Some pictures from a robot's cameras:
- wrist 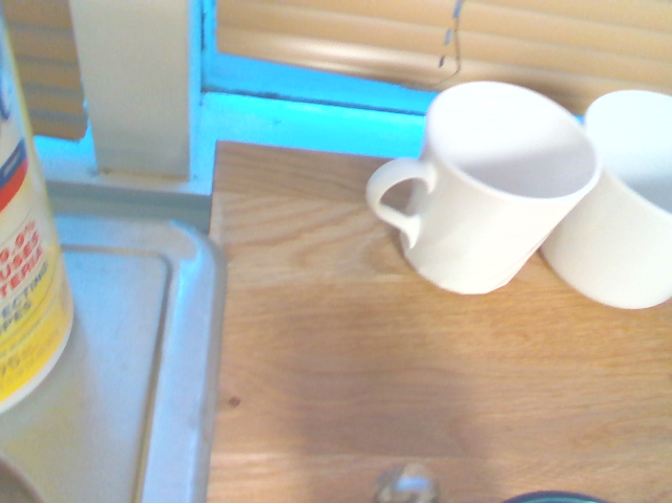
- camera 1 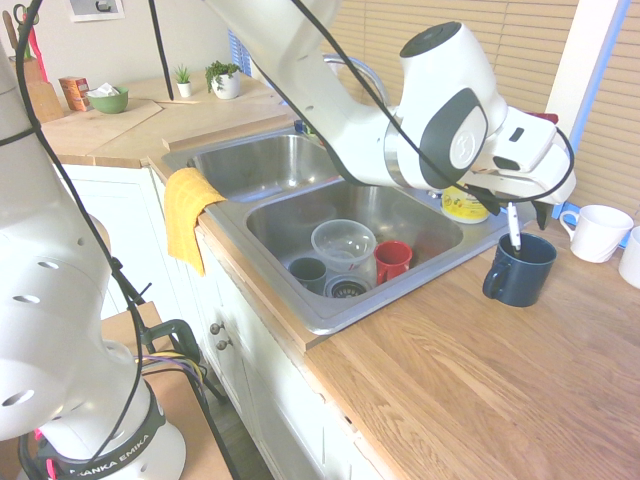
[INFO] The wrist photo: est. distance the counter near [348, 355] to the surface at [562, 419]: 104 mm
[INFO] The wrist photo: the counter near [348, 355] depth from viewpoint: 296 mm
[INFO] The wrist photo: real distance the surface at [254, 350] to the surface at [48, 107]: 231 mm
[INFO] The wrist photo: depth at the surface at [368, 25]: 396 mm
